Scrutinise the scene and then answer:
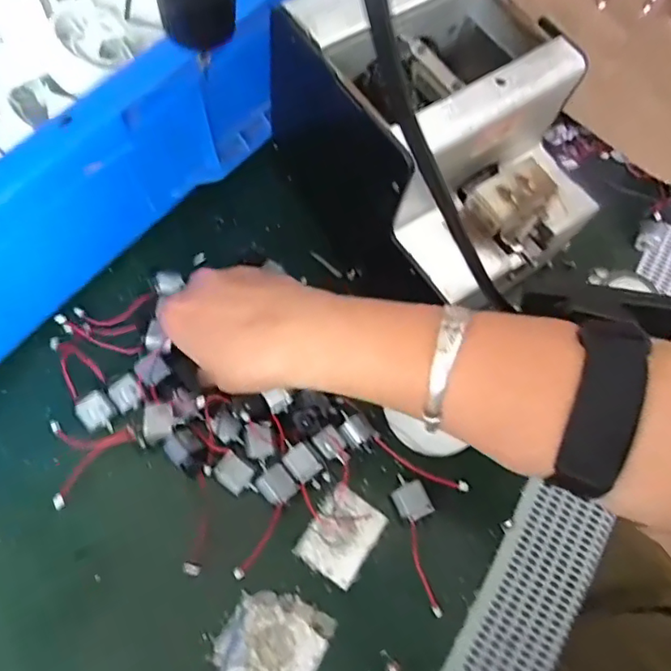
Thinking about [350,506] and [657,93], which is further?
[657,93]

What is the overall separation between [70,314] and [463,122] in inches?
10.55

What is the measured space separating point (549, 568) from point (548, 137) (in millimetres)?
292

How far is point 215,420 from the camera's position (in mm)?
334

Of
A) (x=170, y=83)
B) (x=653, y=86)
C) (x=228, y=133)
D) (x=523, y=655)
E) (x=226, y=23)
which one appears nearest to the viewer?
(x=226, y=23)

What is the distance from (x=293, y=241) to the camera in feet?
1.32

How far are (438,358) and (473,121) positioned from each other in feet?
0.40

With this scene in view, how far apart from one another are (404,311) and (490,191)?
9.8cm

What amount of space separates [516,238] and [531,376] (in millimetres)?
129

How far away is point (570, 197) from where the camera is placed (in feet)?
1.10

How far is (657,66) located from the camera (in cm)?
53.0

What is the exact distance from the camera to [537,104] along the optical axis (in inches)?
11.66

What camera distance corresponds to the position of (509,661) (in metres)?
0.32

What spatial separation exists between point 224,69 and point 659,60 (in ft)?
1.43

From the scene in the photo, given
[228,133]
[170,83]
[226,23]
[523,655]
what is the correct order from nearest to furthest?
[226,23] < [170,83] < [523,655] < [228,133]

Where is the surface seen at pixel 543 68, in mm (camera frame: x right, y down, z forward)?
(109, -140, 283)

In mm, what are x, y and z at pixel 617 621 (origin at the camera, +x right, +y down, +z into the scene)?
(183, 184, 382)

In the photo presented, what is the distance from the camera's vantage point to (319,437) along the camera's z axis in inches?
13.32

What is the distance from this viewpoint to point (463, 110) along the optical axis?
0.880 ft

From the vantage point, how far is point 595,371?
0.713 ft

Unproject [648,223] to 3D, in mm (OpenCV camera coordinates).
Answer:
(231, -84, 411)

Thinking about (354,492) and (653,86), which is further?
(653,86)
